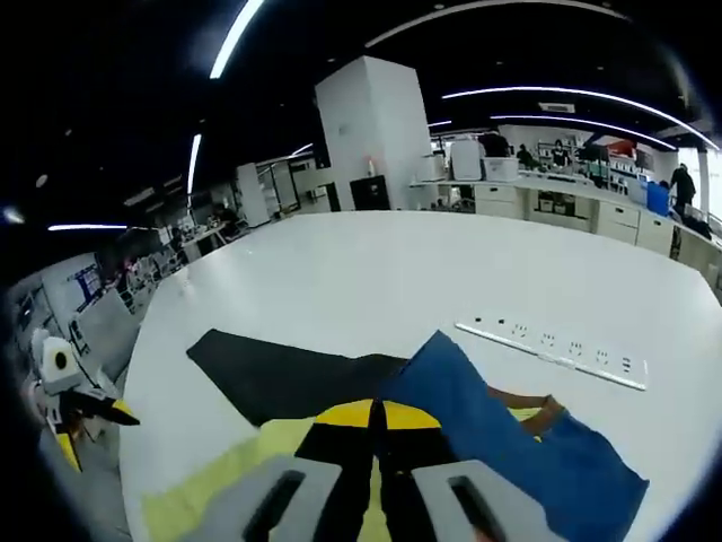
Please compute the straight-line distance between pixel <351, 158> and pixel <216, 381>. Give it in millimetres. 2912
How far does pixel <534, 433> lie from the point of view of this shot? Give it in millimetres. 146
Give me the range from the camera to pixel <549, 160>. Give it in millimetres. 3727
